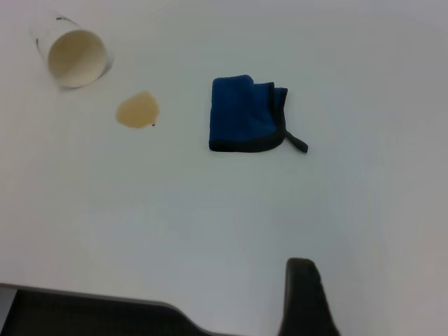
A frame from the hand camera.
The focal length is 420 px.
Query: Suppose a robot drags the cup a little to the left. Relative to the image, is that away from the centre or toward the centre?
Result: away from the centre
Query: Pushing the stain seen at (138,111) in a straight line until it touches the blue rag: which way does the stain travel in the camera's view, left or right?
Result: right
Query: If this photo were rotated 180 degrees, would the cup end up right of centre?
Result: yes
Query: If you're looking at the blue rag in the image and want to look at the stain next, which way do you shift your gaze, right or left?
Result: left
Query: Using the usual image convention with the origin at the top-left corner, which has a greater row index: the stain or the cup?
Result: the stain
